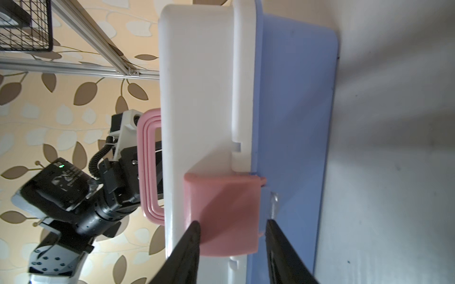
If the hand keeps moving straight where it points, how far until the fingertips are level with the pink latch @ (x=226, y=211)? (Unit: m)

0.005 m

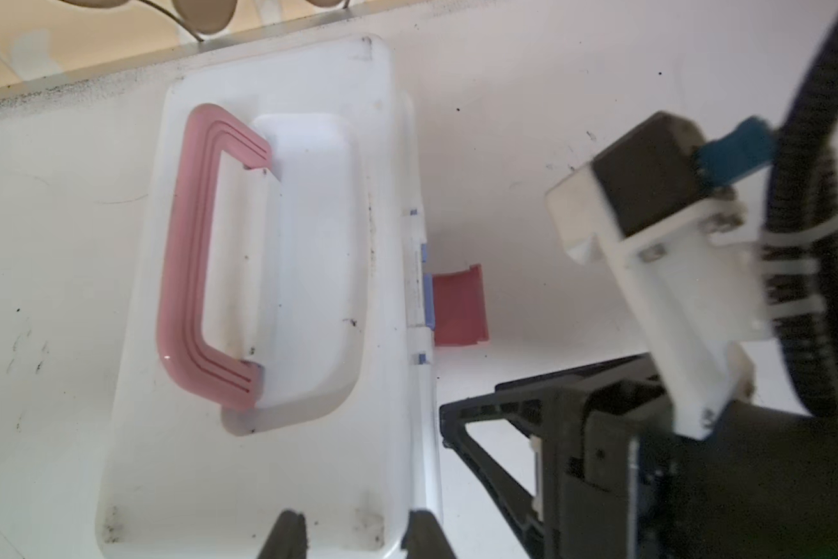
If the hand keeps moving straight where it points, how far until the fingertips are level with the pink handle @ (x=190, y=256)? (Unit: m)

0.091 m

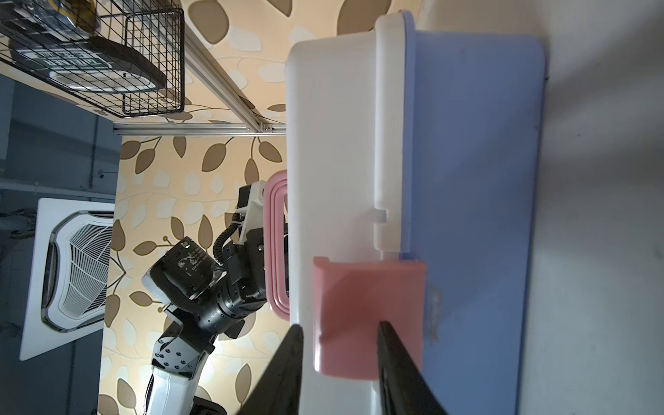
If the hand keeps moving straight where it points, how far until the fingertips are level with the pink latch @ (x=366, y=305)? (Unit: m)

0.007 m

